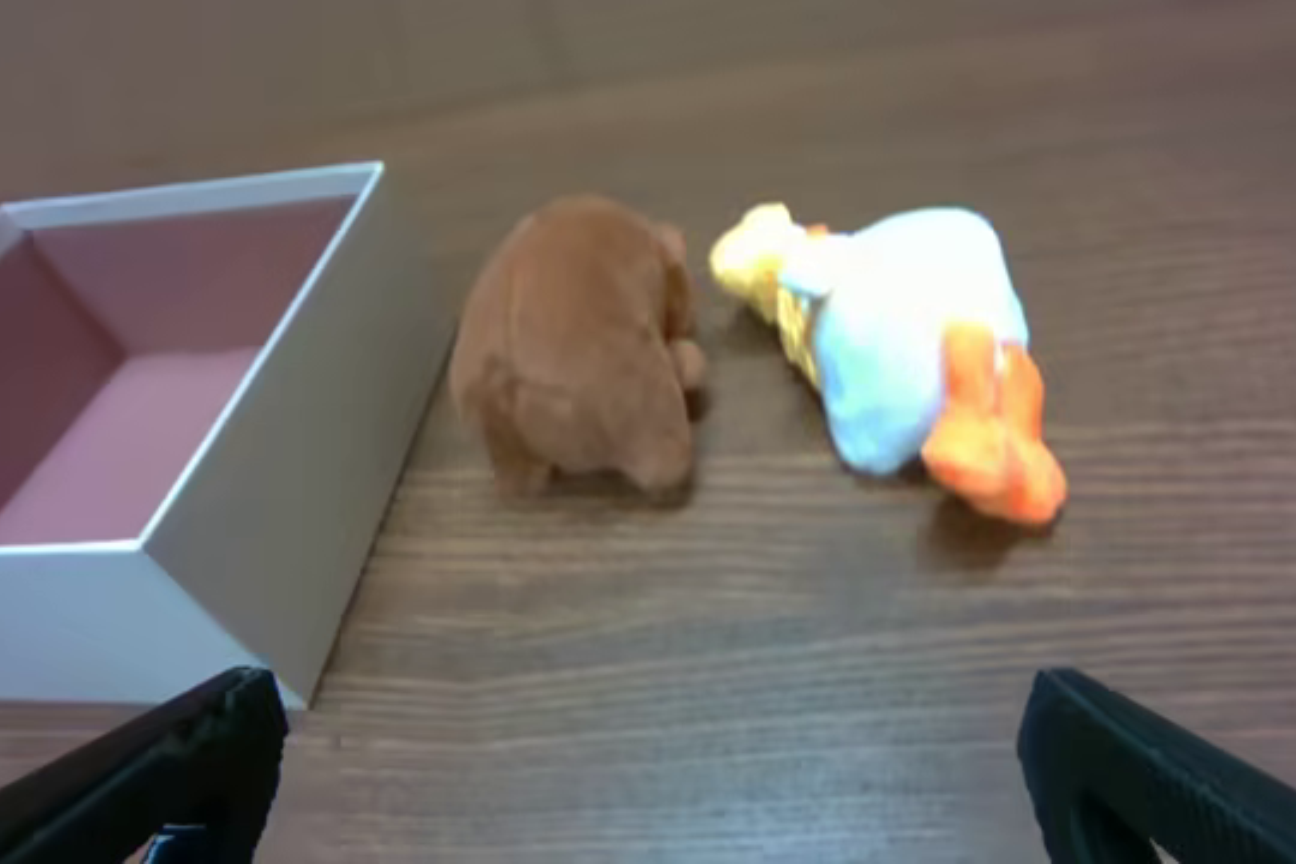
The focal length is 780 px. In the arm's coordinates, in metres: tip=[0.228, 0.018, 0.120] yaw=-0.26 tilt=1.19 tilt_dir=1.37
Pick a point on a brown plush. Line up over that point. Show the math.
Brown plush: at (577, 361)
Spot straight below the gripper: below the picture
Offset right in the picture: about -0.033 m
Offset up in the picture: about 0.151 m
Picture right, in the arm's axes = (cos(yaw), sin(yaw)) = (cos(-0.26), sin(-0.26)) = (0.966, -0.257)
Picture up, in the arm's axes = (-sin(yaw), cos(yaw)) = (0.257, 0.966)
Move = offset right * picture right + offset up * picture up = -0.033 * (0.966, -0.257) + 0.151 * (0.257, 0.966) = (0.007, 0.154) m
Goal = tip + move = (0.228, 0.018) + (0.007, 0.154) = (0.235, 0.172) m
Length of the move = sqrt(0.007^2 + 0.154^2) = 0.154 m
Lined up before moving (within 0.02 m)? 0.154 >= 0.02, so no
